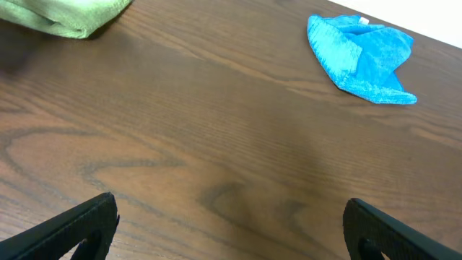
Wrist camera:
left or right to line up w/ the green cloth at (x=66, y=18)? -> left
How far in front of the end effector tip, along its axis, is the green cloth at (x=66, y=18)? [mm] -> 282
